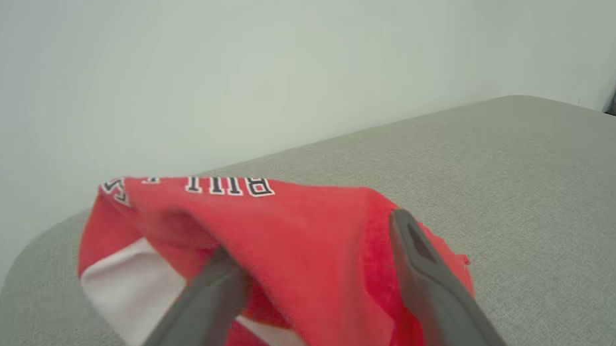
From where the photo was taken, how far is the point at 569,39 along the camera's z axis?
27.00 inches

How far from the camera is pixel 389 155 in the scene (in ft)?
1.324

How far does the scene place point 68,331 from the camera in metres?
0.216

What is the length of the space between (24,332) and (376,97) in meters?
0.514

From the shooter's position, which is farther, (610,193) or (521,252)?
(610,193)

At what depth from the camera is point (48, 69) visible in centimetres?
37.4

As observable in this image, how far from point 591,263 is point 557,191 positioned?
0.369 ft

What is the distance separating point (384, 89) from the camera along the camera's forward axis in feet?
1.837

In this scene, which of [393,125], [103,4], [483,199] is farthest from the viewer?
[393,125]

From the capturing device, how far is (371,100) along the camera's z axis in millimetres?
559

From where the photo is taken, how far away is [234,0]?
422mm

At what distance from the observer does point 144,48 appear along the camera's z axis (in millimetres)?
405

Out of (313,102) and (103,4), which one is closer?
(103,4)

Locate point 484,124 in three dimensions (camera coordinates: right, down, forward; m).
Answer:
(0.276, -0.076, 0.501)

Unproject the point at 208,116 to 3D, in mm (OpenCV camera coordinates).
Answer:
(-133, -74, 468)

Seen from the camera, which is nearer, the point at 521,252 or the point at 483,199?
the point at 521,252

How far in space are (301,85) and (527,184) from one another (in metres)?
0.330

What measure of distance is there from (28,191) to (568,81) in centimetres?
104.4

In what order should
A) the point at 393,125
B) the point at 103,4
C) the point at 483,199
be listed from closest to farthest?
the point at 483,199 < the point at 103,4 < the point at 393,125

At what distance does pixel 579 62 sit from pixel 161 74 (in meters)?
0.898

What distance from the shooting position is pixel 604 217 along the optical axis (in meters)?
0.287

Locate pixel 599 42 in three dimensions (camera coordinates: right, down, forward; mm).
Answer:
(704, -320, 750)

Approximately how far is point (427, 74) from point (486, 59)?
0.456 feet
